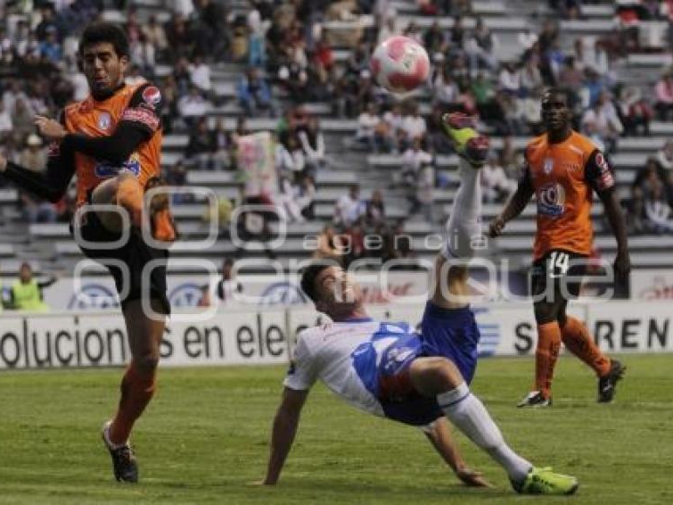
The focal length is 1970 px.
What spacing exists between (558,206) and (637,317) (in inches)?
521

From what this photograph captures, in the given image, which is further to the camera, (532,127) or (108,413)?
(532,127)

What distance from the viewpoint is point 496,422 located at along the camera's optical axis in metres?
17.0

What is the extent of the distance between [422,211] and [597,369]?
22106 mm

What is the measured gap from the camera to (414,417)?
12.0 meters

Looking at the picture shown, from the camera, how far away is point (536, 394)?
19.0 m

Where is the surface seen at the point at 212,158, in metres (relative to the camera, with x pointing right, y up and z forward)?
(-2.52, 1.92, 40.11)

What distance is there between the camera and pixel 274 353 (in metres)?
30.7

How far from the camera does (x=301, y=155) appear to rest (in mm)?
41184

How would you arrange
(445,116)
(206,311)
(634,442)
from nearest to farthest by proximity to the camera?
1. (445,116)
2. (634,442)
3. (206,311)

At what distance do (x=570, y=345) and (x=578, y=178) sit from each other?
169cm

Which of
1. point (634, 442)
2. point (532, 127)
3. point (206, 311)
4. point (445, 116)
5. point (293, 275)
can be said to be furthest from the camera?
point (532, 127)

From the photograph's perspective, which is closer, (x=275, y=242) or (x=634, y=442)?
(x=634, y=442)

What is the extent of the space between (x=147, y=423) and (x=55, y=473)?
14.9 ft

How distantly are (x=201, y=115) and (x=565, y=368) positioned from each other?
1542 cm

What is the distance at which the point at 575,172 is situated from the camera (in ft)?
64.7

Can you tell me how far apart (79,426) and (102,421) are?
0.62m

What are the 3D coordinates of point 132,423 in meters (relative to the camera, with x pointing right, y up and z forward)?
(-1.31, -1.10, 12.64)

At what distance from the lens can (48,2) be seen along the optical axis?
40.5m

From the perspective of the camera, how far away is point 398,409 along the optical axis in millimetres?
11948

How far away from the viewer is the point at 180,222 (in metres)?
39.0

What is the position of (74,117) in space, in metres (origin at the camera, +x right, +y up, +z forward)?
(-1.70, 0.88, 12.78)
